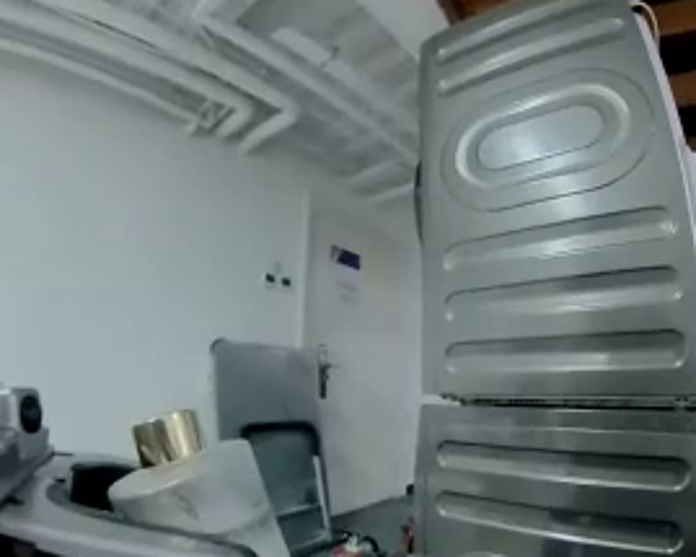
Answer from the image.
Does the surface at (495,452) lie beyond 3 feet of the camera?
nope
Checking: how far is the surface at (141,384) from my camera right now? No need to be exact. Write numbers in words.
five feet
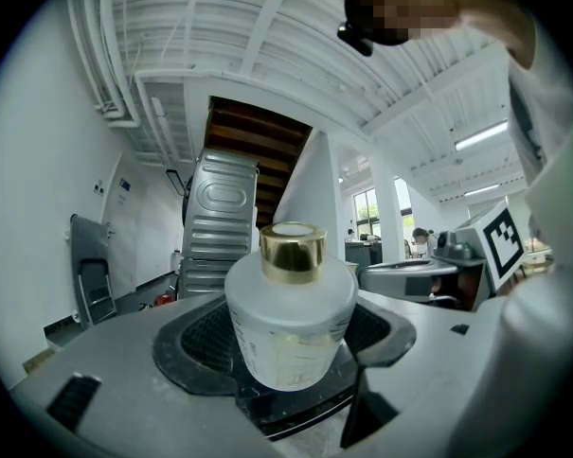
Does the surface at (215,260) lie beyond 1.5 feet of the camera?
yep
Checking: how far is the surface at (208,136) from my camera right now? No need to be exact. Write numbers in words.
four feet
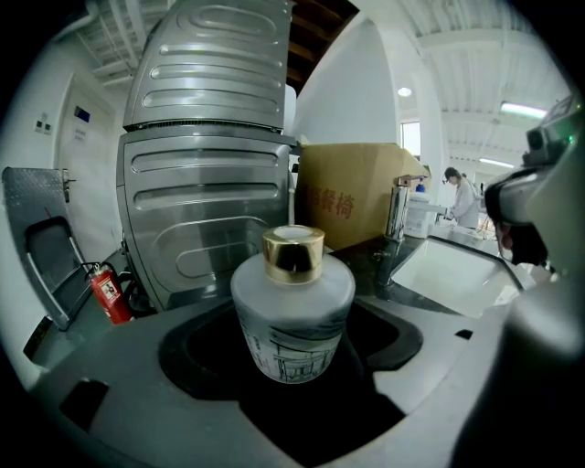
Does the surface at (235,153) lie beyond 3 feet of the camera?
nope
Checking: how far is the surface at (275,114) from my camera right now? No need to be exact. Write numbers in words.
one foot
